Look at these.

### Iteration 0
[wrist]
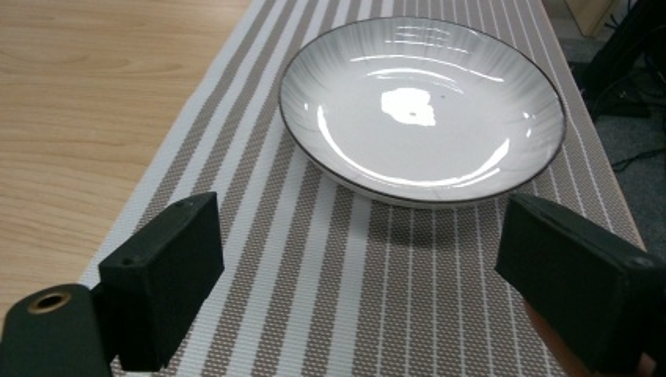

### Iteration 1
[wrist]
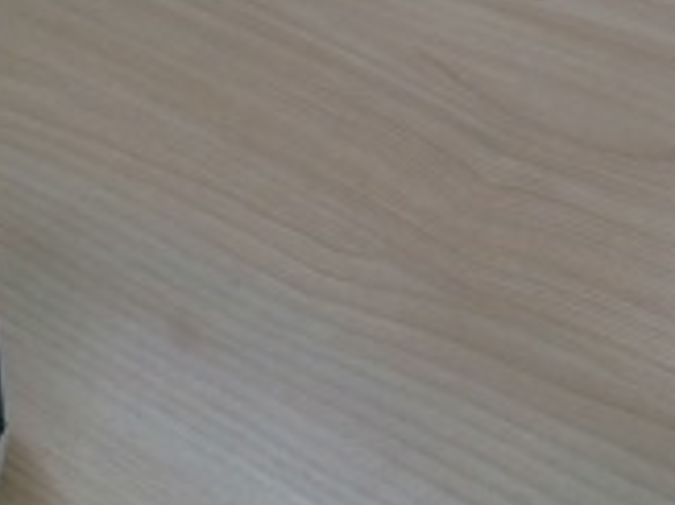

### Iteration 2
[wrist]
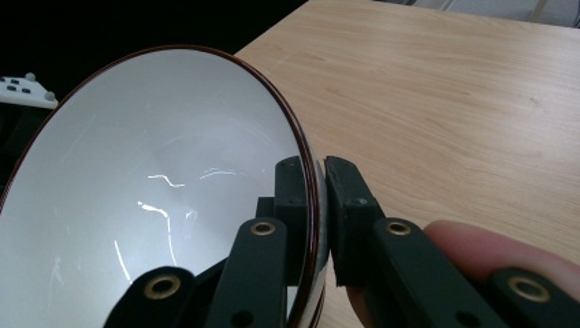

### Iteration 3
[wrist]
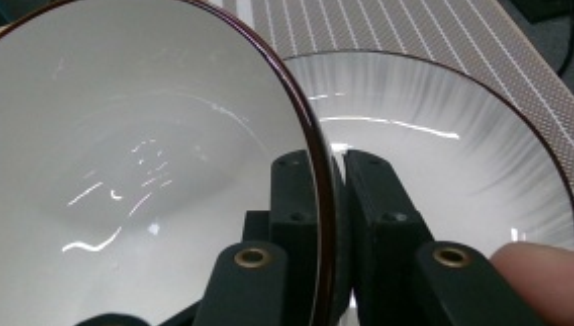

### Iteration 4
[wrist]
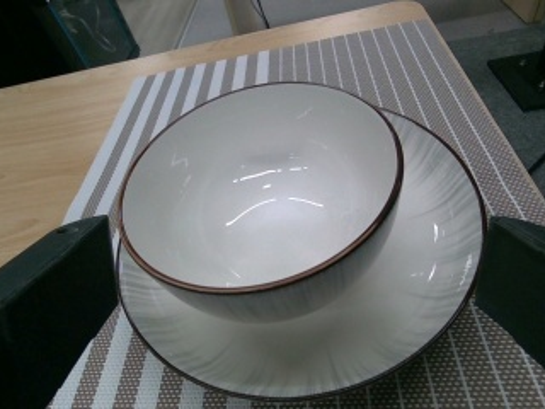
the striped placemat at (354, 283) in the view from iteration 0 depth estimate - 0.181 meters.
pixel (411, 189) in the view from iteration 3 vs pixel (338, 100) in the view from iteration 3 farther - Pixel (338, 100) in the view from iteration 3.
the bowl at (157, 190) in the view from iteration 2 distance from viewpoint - 0.179 meters.
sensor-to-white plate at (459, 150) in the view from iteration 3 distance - 0.195 meters.
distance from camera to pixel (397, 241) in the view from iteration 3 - 0.074 meters.
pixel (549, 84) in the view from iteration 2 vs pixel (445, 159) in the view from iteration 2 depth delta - 0.048 meters.
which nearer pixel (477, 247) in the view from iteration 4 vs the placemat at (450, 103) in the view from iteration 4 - Pixel (477, 247) in the view from iteration 4.
